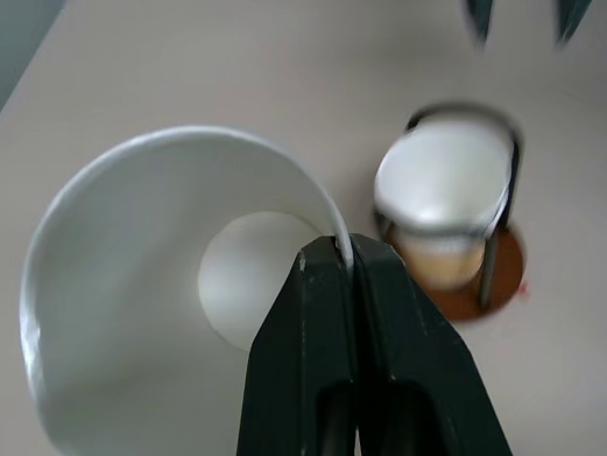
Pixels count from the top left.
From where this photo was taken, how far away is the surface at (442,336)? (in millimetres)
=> I'd say 65 mm.
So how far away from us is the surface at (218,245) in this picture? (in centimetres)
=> Somewhere near 14.3 cm.
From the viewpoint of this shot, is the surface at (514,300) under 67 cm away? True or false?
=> True
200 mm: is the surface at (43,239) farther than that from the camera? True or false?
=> False
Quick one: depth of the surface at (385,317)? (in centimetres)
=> Its depth is about 6.6 cm.
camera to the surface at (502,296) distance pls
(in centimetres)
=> Roughly 30.6 cm from the viewpoint.
